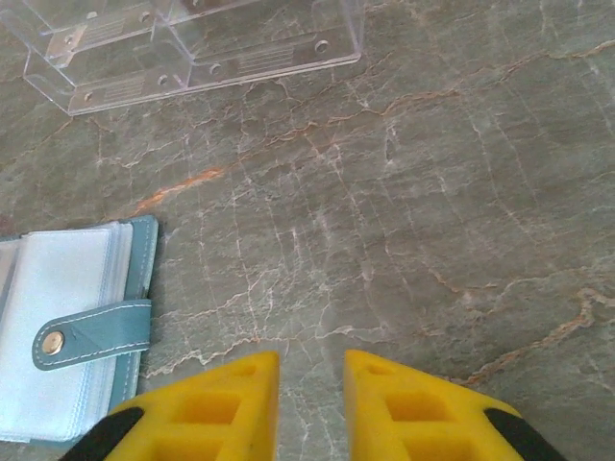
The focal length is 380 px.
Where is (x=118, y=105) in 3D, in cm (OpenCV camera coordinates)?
(-11.8, -7.5, 22.8)

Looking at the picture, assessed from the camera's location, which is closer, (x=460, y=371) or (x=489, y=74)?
(x=460, y=371)

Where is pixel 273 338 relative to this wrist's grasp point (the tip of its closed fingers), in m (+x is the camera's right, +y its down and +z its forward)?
(-0.015, 0.008, 0.053)

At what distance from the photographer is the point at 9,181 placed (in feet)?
0.815

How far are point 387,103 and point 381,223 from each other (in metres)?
0.054

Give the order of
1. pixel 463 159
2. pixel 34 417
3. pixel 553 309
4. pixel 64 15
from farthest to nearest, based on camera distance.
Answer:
pixel 64 15 → pixel 34 417 → pixel 463 159 → pixel 553 309

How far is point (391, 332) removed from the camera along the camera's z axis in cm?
13.1

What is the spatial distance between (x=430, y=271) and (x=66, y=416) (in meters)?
0.163

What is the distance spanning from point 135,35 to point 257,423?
225mm

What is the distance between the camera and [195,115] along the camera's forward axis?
0.201 meters

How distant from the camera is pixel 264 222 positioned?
0.164m

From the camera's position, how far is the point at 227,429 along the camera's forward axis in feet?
0.191

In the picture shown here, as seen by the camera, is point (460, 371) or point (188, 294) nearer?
point (460, 371)

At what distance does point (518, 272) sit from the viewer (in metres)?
0.122

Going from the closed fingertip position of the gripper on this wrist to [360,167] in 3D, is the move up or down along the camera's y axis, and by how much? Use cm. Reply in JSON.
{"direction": "up", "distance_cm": 6.0}

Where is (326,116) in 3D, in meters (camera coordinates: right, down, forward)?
(0.007, -0.050, 0.169)

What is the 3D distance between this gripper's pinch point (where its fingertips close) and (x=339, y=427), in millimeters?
49

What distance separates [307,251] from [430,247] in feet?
0.158

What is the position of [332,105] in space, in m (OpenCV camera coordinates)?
(0.010, -0.055, 0.170)

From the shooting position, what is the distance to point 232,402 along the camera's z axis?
7.0cm

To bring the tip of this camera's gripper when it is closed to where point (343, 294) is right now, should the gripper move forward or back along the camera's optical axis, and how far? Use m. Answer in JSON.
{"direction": "forward", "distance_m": 0.048}

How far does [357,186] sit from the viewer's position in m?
0.153

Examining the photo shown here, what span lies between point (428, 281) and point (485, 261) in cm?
2.0

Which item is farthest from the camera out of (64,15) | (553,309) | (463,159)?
(64,15)

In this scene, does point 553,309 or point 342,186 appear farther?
point 342,186

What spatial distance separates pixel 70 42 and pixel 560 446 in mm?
300

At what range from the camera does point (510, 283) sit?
12.2 cm
